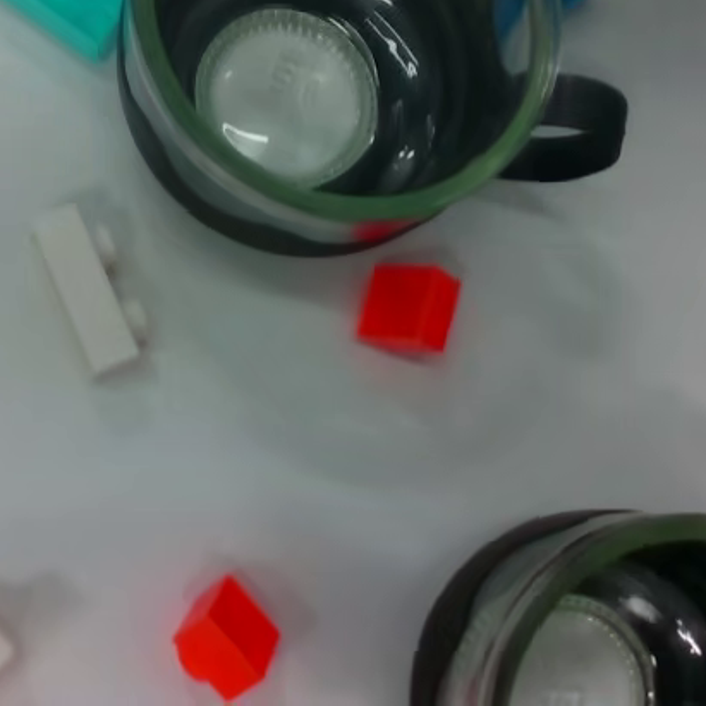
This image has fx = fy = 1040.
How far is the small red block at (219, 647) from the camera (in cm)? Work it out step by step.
Real span ≈ 1.9 cm
Opposite edges: (188, 674), (264, 610)
Span in pixels = √((264 - 188)² + (674 - 610)²) = 99 px
Distance = focal length × real span / span in pixels = 1040 × 1.9 / 99 = 20.0 cm
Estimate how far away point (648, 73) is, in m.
0.241
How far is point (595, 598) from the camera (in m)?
0.214
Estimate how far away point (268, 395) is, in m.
0.213
